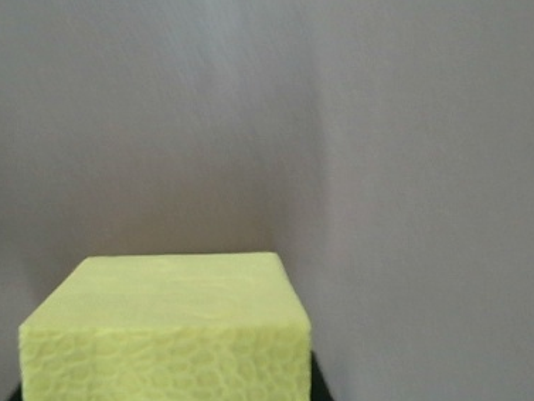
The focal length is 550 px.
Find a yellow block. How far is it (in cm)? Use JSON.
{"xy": [167, 363], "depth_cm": 11.0}
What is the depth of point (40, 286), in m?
0.175
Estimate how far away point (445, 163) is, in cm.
17.9
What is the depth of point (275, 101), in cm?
17.4
